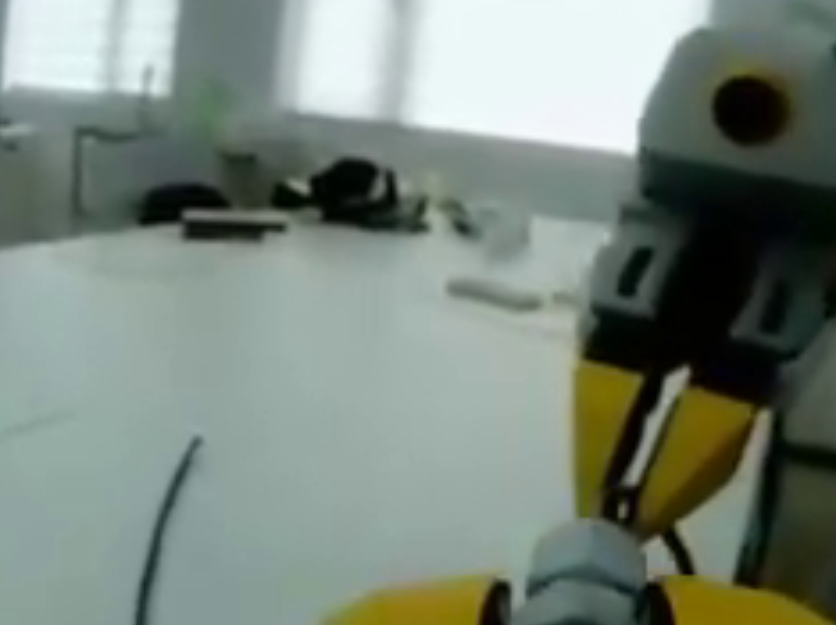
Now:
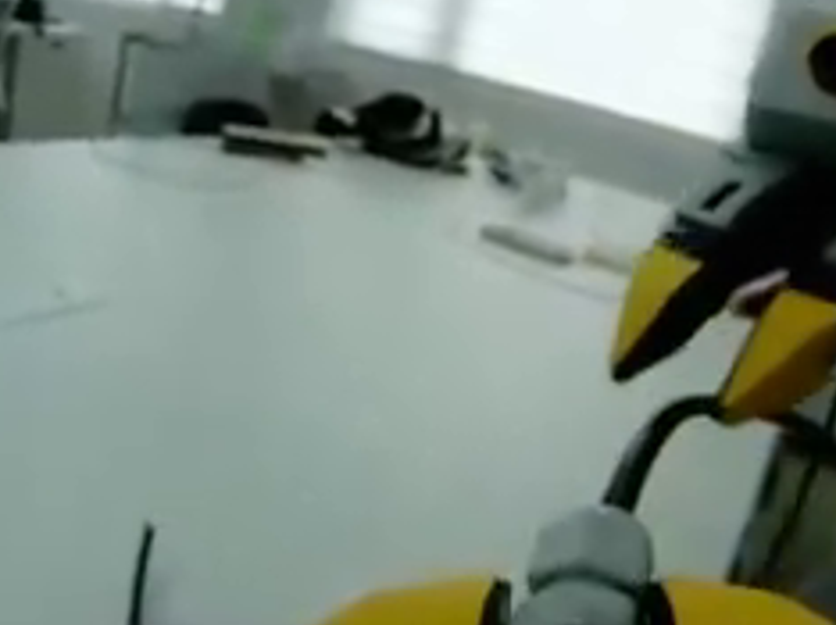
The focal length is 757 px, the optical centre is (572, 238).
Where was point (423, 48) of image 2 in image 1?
[371, 107]
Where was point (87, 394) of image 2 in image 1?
[76, 500]
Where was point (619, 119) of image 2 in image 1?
[573, 153]
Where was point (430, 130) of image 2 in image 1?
[386, 191]
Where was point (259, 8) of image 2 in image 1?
[205, 87]
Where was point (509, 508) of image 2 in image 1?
[502, 562]
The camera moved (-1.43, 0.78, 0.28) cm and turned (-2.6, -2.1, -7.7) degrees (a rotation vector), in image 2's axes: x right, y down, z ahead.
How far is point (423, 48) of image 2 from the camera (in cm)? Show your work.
Match in image 1: (371, 107)
Lens distortion: small
Corrected for the turn = (371, 107) rotated by (2.6, 2.1, 7.7) degrees = (420, 49)
Disparity in x = 420 − 423 = -3 px, too small to triangulate
Depth by eye ≈ 272.9 cm
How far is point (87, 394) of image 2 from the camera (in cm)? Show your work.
Match in image 1: (76, 500)
Lens distortion: too large to triangulate
Depth by eye ≈ 44.9 cm
